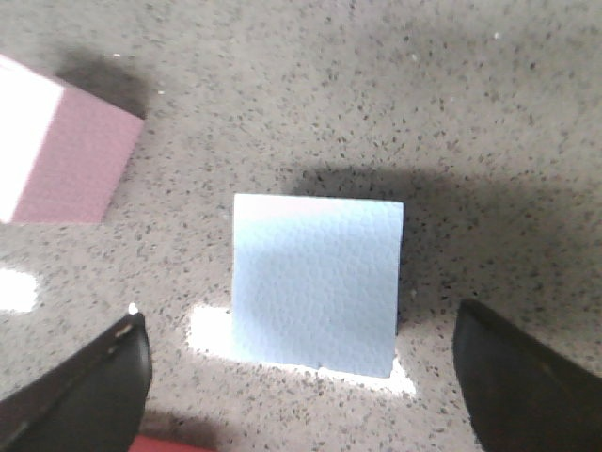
[request] What's the sideways correction so the jaws line up with the pink cube at (68, 141)? [centimetres] Format: JSON Positive means right.
[reply] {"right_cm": -10.0}
[request] Tell me whether the jaws would still fall short of the pink cube at (68, 141) once pushed 5cm along their axis. Format: JSON
[reply] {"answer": true}
